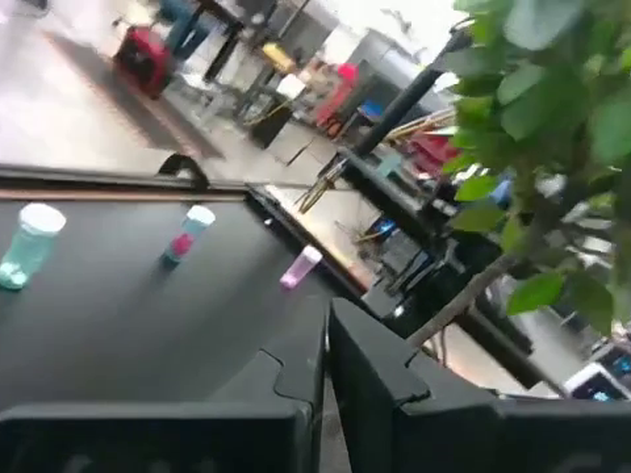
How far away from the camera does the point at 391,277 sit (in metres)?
0.780

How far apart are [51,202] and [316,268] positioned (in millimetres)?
432

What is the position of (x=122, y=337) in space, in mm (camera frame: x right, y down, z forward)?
(-163, 85, 347)

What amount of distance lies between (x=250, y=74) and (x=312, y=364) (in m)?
4.078

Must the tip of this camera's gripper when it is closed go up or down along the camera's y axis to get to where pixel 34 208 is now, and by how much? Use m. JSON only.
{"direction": "up", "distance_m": 0.042}

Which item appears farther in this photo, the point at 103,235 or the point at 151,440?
the point at 103,235

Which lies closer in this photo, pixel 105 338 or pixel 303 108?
pixel 105 338

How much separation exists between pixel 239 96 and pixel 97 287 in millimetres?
3721

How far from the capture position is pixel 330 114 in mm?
3834

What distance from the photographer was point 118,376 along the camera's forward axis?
1.040 feet

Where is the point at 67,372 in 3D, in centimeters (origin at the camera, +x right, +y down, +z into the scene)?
(-17.7, 9.7, 29.0)

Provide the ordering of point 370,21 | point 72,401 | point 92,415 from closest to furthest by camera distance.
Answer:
point 92,415 < point 72,401 < point 370,21

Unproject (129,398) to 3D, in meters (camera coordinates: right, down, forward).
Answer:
(-0.140, 0.122, 0.309)

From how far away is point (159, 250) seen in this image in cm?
47.7

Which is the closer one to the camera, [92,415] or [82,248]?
[92,415]

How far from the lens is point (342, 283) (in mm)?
744

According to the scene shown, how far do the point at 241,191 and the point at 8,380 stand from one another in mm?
535

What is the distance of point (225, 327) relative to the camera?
45.0 centimetres

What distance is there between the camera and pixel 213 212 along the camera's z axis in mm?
642

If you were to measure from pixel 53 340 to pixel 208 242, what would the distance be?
0.276 m

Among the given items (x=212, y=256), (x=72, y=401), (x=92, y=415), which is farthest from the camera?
(x=212, y=256)

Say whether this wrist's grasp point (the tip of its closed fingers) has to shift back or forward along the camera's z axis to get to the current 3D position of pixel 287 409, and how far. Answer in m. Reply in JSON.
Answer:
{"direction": "back", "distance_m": 0.074}

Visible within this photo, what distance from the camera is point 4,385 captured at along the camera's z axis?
0.254m

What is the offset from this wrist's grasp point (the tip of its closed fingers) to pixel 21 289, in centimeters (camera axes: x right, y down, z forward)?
(-23.2, 2.1, 20.5)

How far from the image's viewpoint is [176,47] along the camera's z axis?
3.390m

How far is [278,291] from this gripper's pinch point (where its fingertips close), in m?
0.485

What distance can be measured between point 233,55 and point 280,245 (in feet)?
11.451
